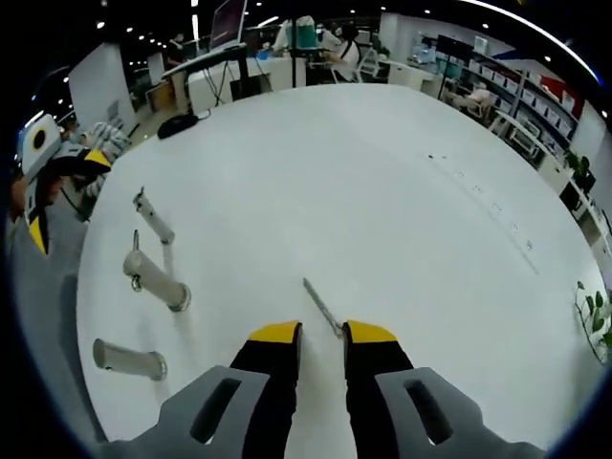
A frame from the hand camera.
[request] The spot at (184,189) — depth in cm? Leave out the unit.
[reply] 22.0
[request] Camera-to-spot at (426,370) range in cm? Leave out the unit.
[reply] 5.1
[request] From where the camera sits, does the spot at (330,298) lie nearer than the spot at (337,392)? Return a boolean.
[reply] false
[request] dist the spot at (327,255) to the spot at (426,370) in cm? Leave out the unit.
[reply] 12.5
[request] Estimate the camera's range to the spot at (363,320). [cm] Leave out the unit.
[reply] 13.6
